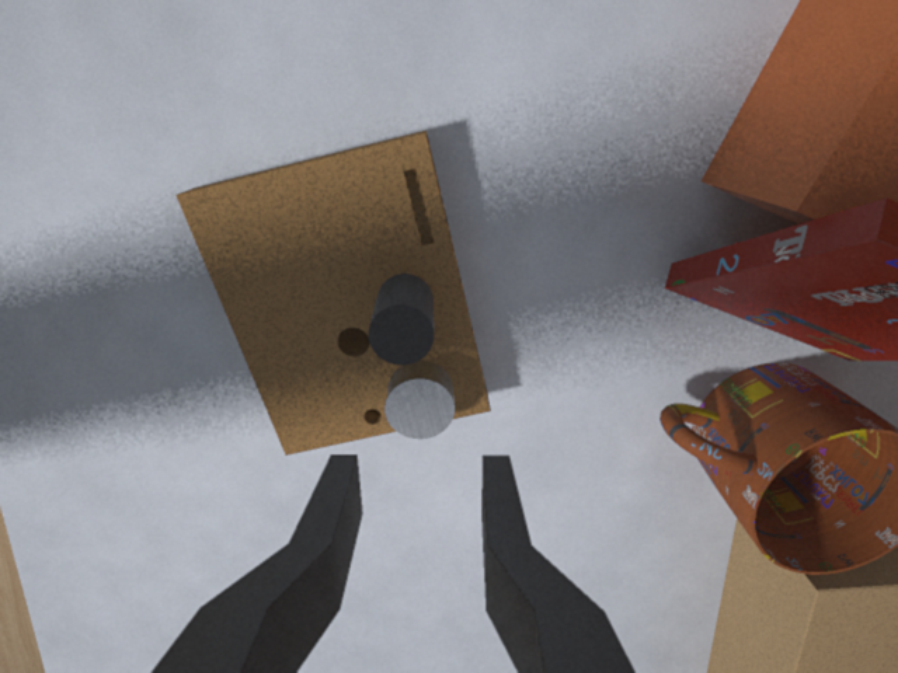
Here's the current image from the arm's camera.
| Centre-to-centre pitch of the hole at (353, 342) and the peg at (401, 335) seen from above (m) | 0.033 |
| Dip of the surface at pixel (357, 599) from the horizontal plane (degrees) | 0 |
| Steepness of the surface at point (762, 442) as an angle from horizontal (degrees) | 89 |
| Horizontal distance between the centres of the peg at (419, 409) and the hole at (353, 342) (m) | 0.041 |
